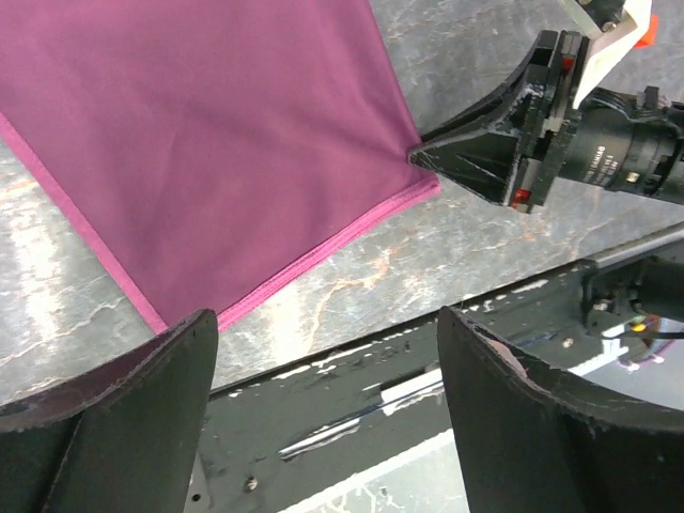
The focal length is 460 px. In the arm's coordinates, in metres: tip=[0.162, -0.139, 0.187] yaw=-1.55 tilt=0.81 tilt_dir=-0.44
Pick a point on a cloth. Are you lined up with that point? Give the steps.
Cloth: pixel (202, 120)
Where the gripper would land, going straight down: (212, 242)
Gap right in the picture: about -0.002 m
Gap up in the picture: about 0.079 m
Picture right, in the arm's axes = (cos(yaw), sin(yaw)) = (cos(-1.55), sin(-1.55)) = (0.021, -1.000)
Picture up, in the arm's axes = (-sin(yaw), cos(yaw)) = (1.000, 0.021)
Move = gap right * picture right + gap up * picture up = -0.002 * (0.021, -1.000) + 0.079 * (1.000, 0.021) = (0.079, 0.004) m
New position = tip + move = (0.162, -0.139) + (0.079, 0.004) = (0.241, -0.135) m
Length of the move = sqrt(0.079^2 + 0.004^2) = 0.079 m
Lined up (within 0.02 m)? 0.079 >= 0.02, so no
